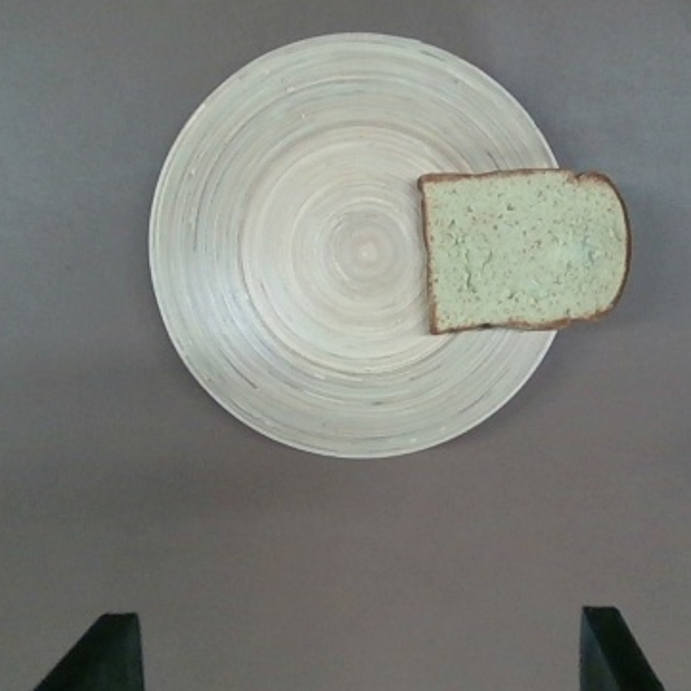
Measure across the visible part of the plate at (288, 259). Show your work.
Actual size ≈ 30.4 cm
Edge pixels: (349, 456), (353, 35)
Size in the image = √((353 − 349)² + (456 − 35)²) = 421 px
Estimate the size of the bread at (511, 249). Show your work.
Actual size ≈ 13.9 cm
Edge pixels: (428, 255), (628, 243)
Size in the image = √((628 − 428)² + (255 − 243)²) = 200 px
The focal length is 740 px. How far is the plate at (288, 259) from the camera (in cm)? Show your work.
Distance from the camera = focal length × actual size / size in the image = 740 × 30.4 / 421 = 53.4 cm
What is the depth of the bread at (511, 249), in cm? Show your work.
Distance from the camera = focal length × actual size / size in the image = 740 × 13.9 / 200 = 51.4 cm
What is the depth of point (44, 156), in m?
0.553
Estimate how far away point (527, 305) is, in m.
0.521
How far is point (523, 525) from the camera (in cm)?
59.8
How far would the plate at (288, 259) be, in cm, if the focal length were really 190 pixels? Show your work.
Distance from the camera = focal length × actual size / size in the image = 190 × 30.4 / 421 = 13.7 cm
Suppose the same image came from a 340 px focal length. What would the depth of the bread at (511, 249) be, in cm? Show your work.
Distance from the camera = focal length × actual size / size in the image = 340 × 13.9 / 200 = 23.6 cm
